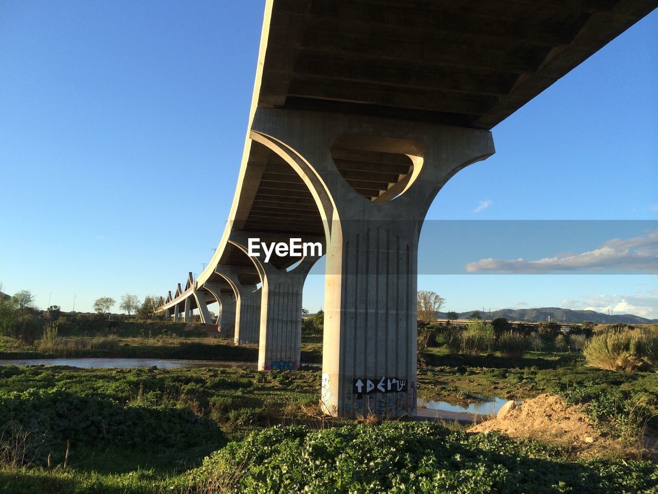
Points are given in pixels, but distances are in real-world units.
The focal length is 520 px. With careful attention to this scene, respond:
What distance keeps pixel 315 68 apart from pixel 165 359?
113 feet

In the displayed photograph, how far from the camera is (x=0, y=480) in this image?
5.82 metres

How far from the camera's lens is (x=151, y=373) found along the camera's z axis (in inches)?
920

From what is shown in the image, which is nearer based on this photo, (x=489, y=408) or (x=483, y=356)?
(x=489, y=408)

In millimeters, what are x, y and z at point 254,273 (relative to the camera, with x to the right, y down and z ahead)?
(-8564, 3052, 59969)

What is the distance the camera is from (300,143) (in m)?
16.0

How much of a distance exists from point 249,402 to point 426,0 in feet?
37.1

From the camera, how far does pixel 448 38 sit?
12.2 meters

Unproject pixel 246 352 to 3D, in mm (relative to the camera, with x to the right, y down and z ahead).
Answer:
(-7138, 9139, 45000)

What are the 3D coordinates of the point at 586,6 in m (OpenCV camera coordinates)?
(5.30, -4.93, 10.69)

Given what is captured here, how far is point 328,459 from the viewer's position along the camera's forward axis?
573 cm

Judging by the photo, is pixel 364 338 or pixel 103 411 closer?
pixel 103 411

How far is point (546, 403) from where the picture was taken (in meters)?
12.0

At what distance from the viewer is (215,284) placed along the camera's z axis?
79.2 metres

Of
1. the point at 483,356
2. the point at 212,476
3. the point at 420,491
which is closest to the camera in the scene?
the point at 420,491

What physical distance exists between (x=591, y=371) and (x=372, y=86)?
18.3 m

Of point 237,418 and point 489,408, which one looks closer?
point 237,418

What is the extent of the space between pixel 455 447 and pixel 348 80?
1012cm

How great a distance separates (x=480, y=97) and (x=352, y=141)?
4.46 m

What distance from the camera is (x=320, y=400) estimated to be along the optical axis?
15.9 metres

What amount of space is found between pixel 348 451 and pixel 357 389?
32.0 ft

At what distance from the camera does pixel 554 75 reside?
13.3 m

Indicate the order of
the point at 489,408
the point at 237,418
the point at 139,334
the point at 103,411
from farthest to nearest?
the point at 139,334
the point at 489,408
the point at 237,418
the point at 103,411
